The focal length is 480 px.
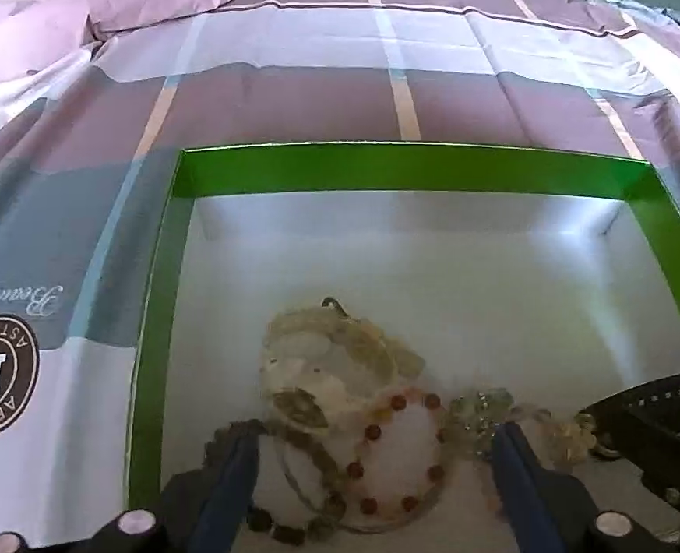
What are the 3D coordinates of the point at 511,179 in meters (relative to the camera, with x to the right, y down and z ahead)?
(0.095, -0.056, 0.253)

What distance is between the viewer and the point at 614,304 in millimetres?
265

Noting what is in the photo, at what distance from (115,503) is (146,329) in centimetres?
9.6

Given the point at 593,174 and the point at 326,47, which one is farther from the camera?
the point at 326,47

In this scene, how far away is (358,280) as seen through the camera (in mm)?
270

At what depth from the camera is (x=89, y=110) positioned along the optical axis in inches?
14.29

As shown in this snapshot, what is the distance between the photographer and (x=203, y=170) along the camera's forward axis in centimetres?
23.8

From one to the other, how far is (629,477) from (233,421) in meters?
0.208

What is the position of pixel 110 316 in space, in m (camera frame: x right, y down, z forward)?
(-0.131, 0.021, 0.251)

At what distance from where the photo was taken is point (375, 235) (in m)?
0.282

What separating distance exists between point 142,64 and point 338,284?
32.0cm

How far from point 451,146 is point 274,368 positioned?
14.0 centimetres

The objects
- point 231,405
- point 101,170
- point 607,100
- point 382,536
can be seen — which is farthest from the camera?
point 607,100

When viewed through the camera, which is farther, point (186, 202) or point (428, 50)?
point (428, 50)

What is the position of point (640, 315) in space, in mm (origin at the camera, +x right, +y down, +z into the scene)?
(186, 22, 255)

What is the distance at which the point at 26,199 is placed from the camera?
0.307 meters

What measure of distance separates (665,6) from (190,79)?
86.3 centimetres

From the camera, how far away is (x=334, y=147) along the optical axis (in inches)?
9.18

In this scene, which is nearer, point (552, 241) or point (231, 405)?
point (231, 405)

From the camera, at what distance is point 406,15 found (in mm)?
481

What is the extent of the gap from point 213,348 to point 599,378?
0.700 ft

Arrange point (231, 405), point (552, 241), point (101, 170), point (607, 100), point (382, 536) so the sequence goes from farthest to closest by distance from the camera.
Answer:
point (607, 100) → point (101, 170) → point (552, 241) → point (231, 405) → point (382, 536)

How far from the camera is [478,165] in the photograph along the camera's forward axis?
246 millimetres
